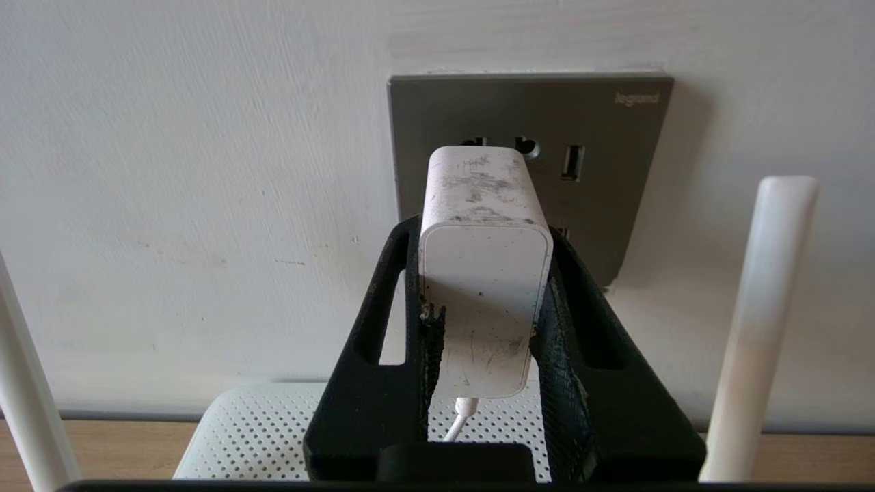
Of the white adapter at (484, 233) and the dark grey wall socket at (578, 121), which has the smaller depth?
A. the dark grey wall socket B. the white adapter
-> B
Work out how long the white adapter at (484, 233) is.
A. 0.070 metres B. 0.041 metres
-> A
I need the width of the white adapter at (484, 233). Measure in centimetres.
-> 2.9 centimetres
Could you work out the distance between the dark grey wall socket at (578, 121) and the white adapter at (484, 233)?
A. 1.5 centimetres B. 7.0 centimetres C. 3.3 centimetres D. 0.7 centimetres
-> B
